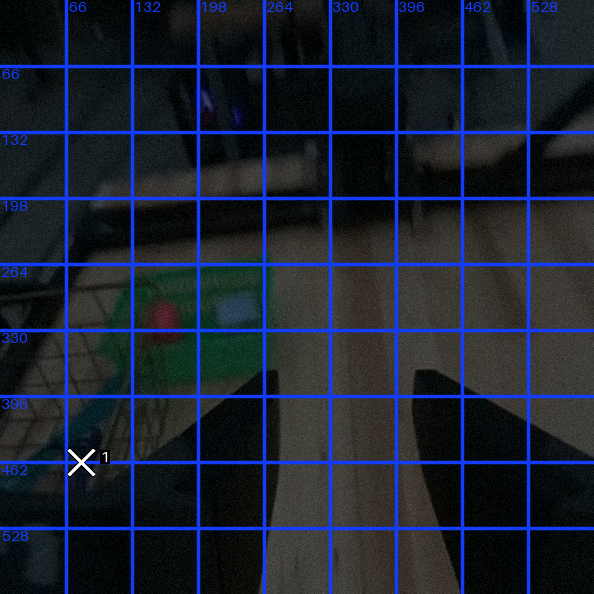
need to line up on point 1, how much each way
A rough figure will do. left: 7 in, down: 8 in
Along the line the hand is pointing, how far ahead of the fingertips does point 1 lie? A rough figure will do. around 10 in
